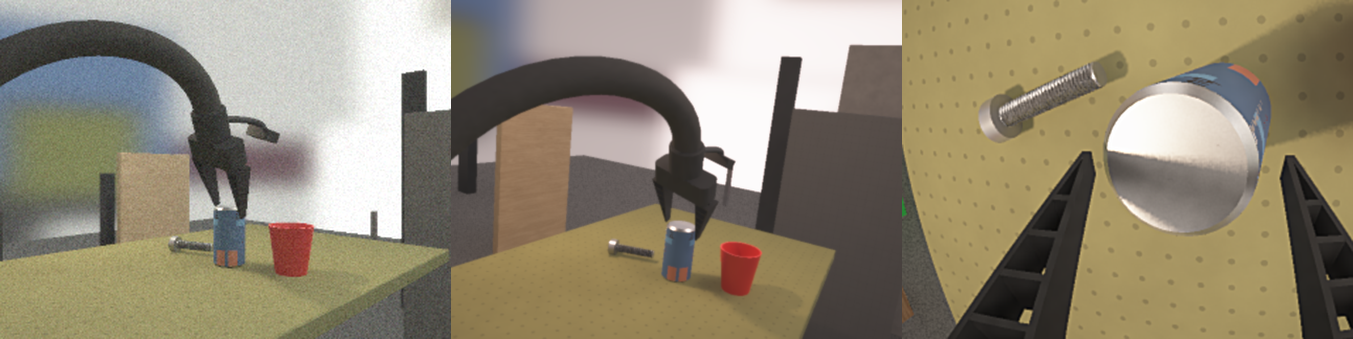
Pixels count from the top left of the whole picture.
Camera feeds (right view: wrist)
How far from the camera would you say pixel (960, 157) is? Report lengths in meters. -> Somewhere near 0.376 m.
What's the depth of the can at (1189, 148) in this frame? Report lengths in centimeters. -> The can at (1189, 148) sits about 14.7 cm away.
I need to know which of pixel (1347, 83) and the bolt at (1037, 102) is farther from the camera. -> Probably the bolt at (1037, 102).
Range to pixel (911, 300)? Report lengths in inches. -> Maybe 76.1 in.
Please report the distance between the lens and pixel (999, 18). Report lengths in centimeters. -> The camera is 30.7 cm from pixel (999, 18).
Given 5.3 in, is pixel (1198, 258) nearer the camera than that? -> no
